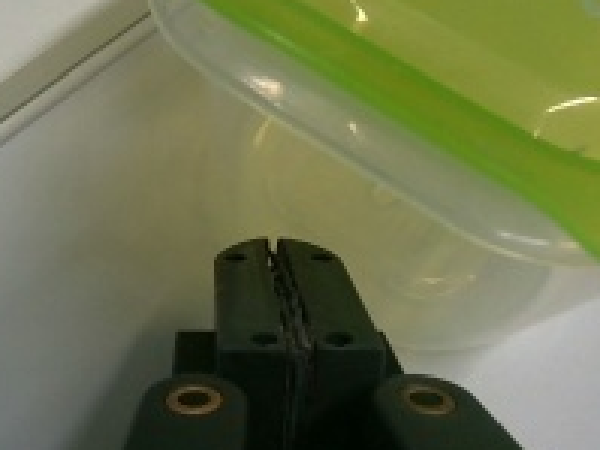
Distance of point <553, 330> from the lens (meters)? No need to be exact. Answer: 0.13 meters
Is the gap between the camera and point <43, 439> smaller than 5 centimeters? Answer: Nope
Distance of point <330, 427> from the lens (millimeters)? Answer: 76 millimeters
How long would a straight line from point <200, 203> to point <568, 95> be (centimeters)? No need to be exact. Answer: 10 centimeters
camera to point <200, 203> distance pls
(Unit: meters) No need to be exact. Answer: 0.13 meters
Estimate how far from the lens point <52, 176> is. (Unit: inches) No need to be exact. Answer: 5 inches
